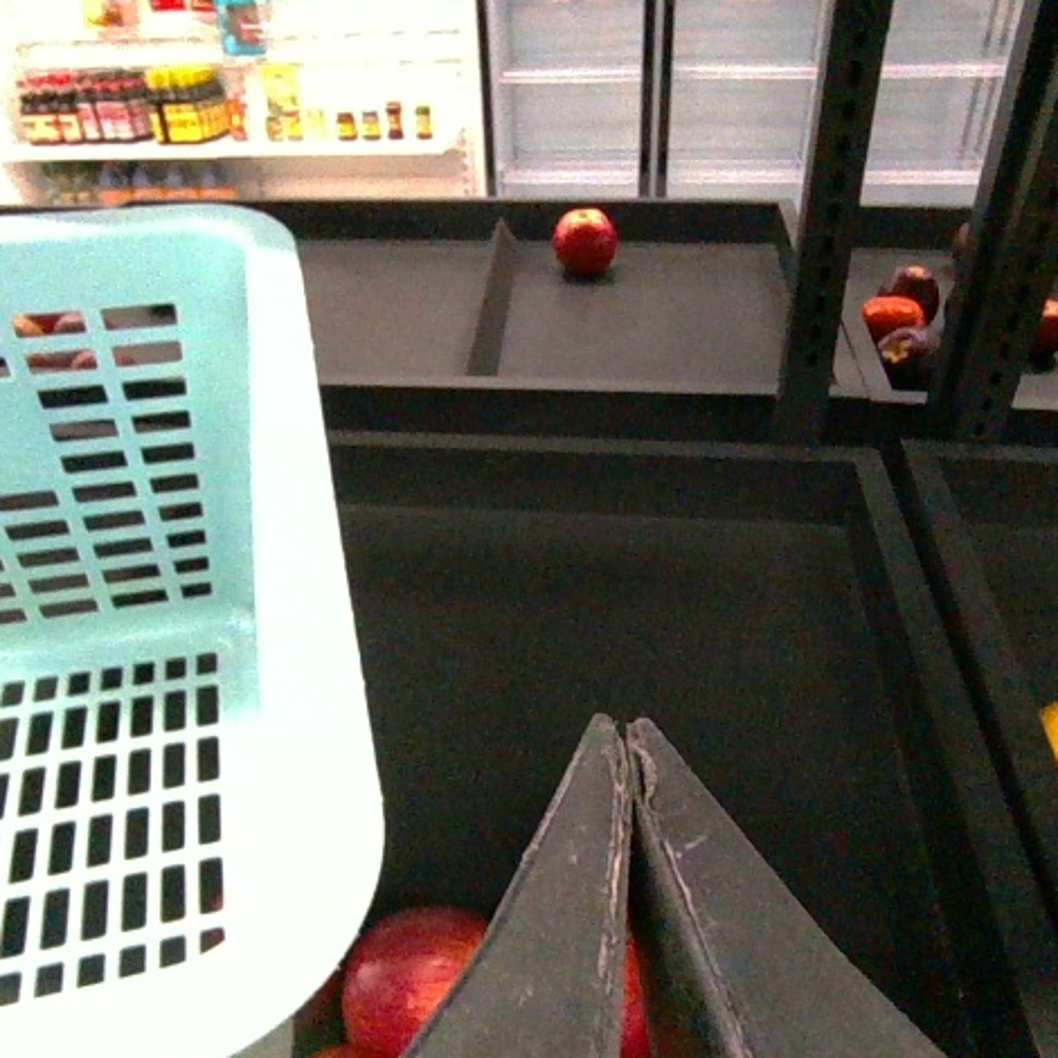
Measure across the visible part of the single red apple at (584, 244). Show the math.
Physical span: about 10.0 cm
Edges: (552, 244), (617, 244)
Span in the image = 617 - 552 = 65 px
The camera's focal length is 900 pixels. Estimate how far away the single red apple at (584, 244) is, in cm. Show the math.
Distance from the camera = focal length * physical span / span in the image = 900 * 10.0 / 65 = 138.5 cm
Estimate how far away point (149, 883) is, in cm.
33.3
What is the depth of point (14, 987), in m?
0.31
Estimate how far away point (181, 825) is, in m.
0.35
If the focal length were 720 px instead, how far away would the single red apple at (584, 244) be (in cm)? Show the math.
Distance from the camera = focal length * physical span / span in the image = 720 * 10.0 / 65 = 110.8 cm
